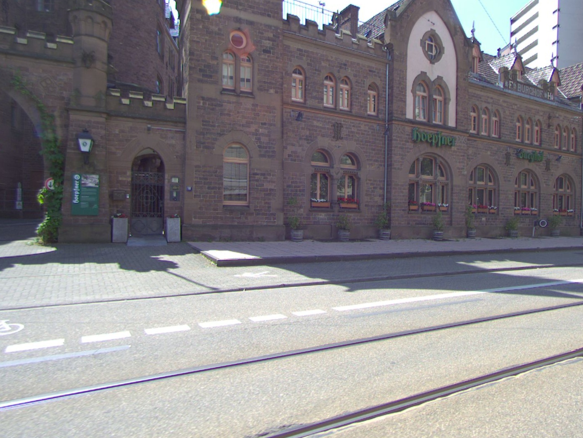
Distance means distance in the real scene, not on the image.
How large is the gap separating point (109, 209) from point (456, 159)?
16.0m

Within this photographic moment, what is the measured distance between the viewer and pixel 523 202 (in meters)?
24.1

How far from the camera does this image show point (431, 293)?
24.5 ft

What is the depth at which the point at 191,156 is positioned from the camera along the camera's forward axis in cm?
1430

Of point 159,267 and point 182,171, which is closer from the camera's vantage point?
point 159,267

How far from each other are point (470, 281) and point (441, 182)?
12.3 metres

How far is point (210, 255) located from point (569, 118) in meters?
26.3

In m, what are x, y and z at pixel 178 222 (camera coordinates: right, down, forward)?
(-3.93, 0.13, 14.34)

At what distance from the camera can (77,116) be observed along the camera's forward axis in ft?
43.1

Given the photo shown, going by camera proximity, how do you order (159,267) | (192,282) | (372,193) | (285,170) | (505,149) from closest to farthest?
(192,282) → (159,267) → (285,170) → (372,193) → (505,149)

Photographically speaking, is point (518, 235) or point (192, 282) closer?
point (192, 282)

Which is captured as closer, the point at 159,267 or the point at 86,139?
the point at 159,267

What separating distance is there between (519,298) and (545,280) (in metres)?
2.95

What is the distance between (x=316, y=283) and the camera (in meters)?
8.84

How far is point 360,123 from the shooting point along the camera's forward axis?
58.3 ft

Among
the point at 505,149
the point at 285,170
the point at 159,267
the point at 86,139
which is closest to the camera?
the point at 159,267

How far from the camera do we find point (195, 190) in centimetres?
1445

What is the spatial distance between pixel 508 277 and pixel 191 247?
8.72 m

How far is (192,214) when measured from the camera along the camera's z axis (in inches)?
568

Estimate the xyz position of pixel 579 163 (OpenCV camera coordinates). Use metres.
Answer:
(19.29, -3.56, 26.26)

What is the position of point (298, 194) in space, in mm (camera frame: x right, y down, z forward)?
(309, -941, 16430)

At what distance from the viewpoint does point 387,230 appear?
59.3ft

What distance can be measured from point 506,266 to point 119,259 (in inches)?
437
